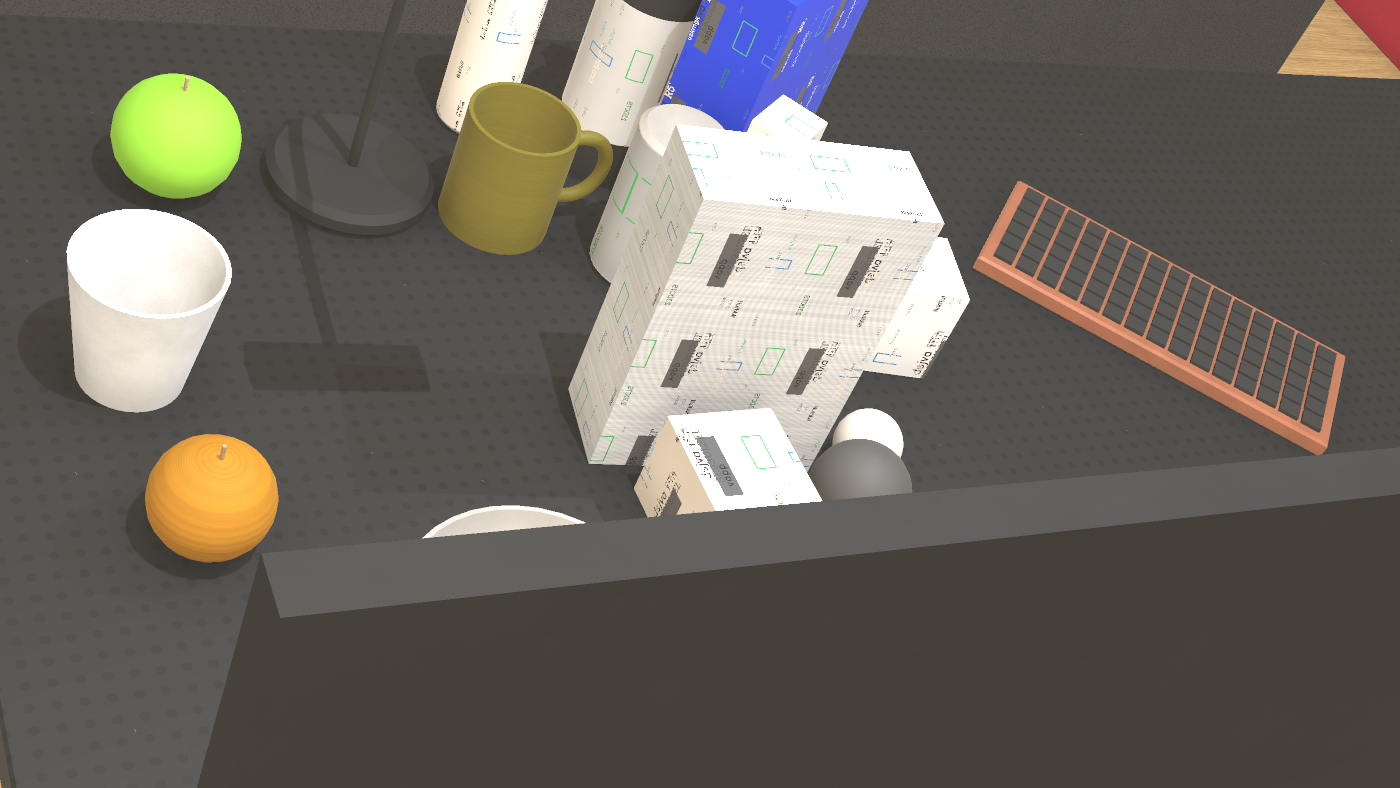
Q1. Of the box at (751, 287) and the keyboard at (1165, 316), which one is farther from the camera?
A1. The keyboard, it's more distant.

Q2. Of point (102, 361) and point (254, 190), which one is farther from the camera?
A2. Point (254, 190), it's more distant.

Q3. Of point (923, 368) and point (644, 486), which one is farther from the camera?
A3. Point (923, 368), it's more distant.

